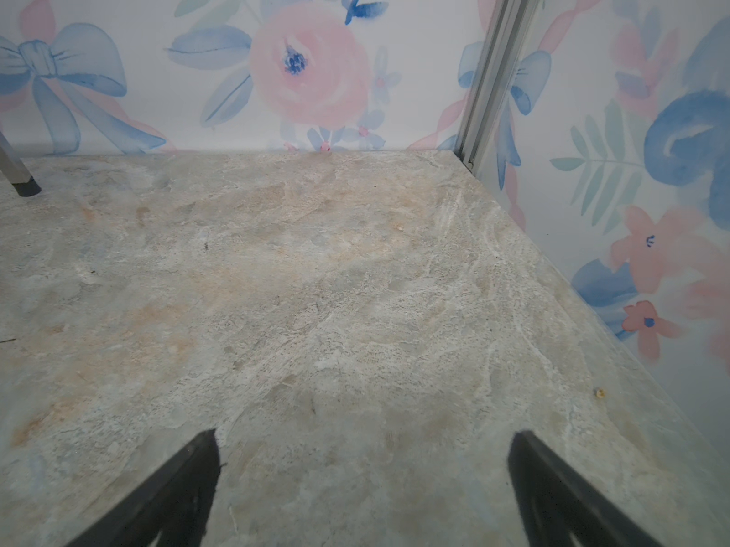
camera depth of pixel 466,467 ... 6.7 in
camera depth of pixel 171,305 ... 8.7 in
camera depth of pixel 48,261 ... 9.3 in
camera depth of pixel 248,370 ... 7.6 in
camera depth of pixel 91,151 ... 14.6 in
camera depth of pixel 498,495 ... 6.4 in
